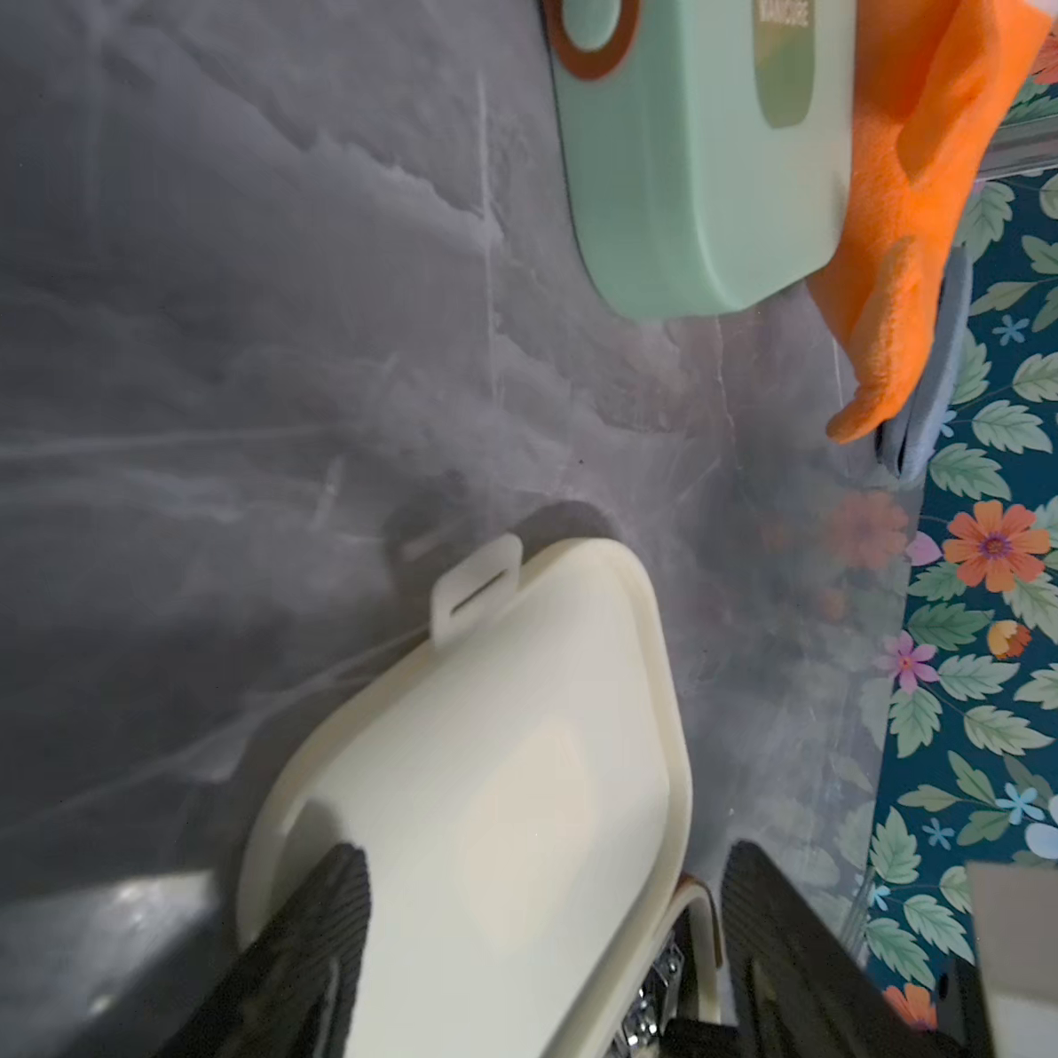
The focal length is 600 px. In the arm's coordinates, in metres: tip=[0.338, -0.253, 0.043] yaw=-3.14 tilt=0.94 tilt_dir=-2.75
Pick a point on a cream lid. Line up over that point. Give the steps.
Cream lid: at (498, 738)
Where the gripper would land: (440, 805)
Gap right in the picture: about 0.016 m
Gap up in the picture: about 0.007 m
Picture right, in the arm's axes = (cos(yaw), sin(yaw)) = (cos(-3.14), sin(-3.14)) = (-1.000, -0.002)
Picture up, in the arm's axes = (-sin(yaw), cos(yaw)) = (0.002, -1.000)
Move = gap right * picture right + gap up * picture up = 0.016 * (-1.000, -0.002) + 0.007 * (0.002, -1.000) = (-0.016, -0.007) m
Target = tip + move = (0.338, -0.253) + (-0.016, -0.007) = (0.322, -0.260) m
Length of the move = sqrt((-0.016)^2 + (-0.007)^2) = 0.017 m
Lined up before moving (within 0.02 m)? 0.017 < 0.02, so yes
